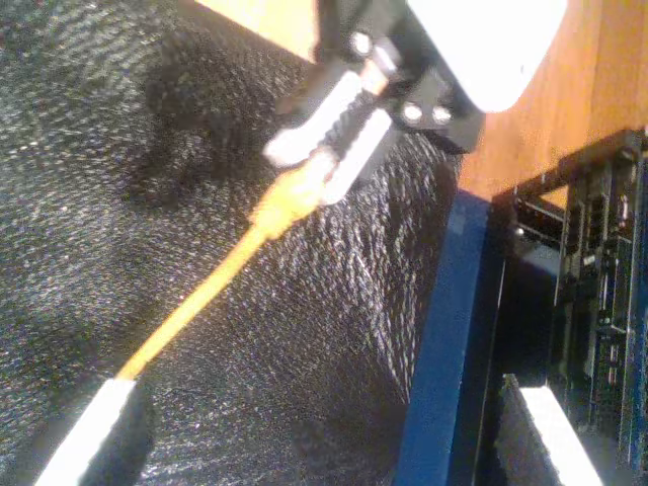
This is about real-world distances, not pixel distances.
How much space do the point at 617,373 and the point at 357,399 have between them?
229 mm

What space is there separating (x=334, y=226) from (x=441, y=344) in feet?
0.639

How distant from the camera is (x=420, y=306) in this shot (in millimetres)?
641

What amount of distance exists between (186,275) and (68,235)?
100mm

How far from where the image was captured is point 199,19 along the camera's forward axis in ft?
1.919

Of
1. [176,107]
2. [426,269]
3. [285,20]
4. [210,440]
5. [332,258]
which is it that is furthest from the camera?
[285,20]

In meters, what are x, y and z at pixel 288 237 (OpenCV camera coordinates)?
(-0.041, -0.003, 0.586)

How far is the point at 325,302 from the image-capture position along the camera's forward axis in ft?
1.942

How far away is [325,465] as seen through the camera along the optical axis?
561 mm

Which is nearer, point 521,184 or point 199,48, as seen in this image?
point 199,48

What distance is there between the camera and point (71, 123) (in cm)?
52.1

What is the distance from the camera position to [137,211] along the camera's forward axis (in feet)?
1.740

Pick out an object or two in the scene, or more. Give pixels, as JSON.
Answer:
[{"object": "cable", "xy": [204, 298]}]

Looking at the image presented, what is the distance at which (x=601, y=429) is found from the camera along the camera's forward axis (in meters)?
0.490

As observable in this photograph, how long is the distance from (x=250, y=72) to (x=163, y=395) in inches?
12.13

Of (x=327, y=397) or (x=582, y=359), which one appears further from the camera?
(x=327, y=397)

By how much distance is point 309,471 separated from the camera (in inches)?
21.77

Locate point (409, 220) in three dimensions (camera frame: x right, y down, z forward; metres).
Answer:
(0.082, -0.021, 0.647)
